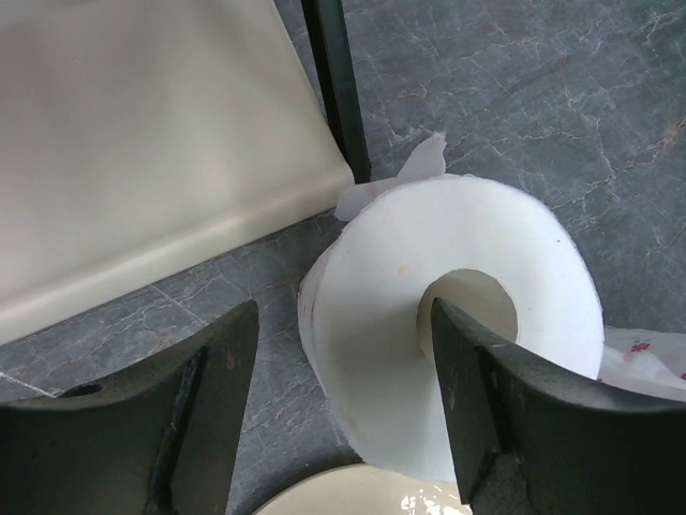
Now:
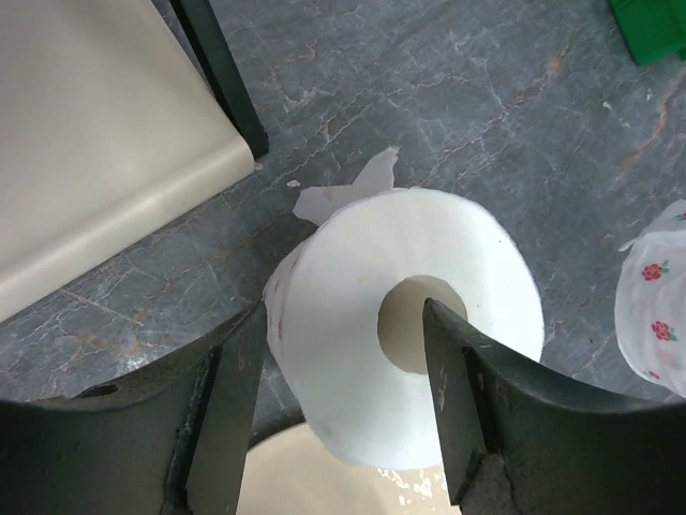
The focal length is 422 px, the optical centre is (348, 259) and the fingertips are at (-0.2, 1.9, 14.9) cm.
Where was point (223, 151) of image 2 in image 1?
[325, 176]
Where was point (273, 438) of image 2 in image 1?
[326, 474]
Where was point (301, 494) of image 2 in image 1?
out of view
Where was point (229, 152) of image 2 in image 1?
[331, 178]
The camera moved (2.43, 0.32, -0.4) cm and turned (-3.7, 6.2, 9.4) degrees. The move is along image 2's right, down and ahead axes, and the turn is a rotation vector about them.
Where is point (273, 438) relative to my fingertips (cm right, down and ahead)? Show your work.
Match in image 1: (326, 474)
Lens distortion: small
Without the rotation = (326, 474) rotated by (3.7, -6.2, -9.4) degrees = (314, 447)
Shift in x = 314 − 273 = 41 px
Pixels from centre = 314 − 348 = -34 px
Depth = (focal length × move right − pixels from centre × move ahead) / shift = (422 × 2.43 − (-34) × (-0.4)) / 41 = (1025.46 − 13.6) / 41 = 1011.86 / 41 = 24.7 cm
Right of the camera ≈ -4.5 cm
Down from the camera ≈ 10.6 cm
From the fingertips = (right, down, depth) − fingertips = (-4.5, 10.6, 24.7) − (-0.2, 1.9, 14.9) = (-4.3, 8.7, 9.8) cm
Between the fingers? no
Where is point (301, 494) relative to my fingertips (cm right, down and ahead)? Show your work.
Match in image 1: out of view, so can't triangulate
Depth ≈ 24.9 cm
Right of the camera = (x − centre x) × depth / focal length = (301 − 348) × 24.9 / 422 = -2.8 cm
Down from the camera = (y − centre y) × depth / focal length = (494 − 259) × 24.9 / 422 = 13.9 cm
From the fingertips = (right, down, depth) − fingertips = (-2.8, 13.9, 24.9) − (-0.2, 1.9, 14.9) = (-2.6, 12.0, 10.0) cm
Between the fingers? no
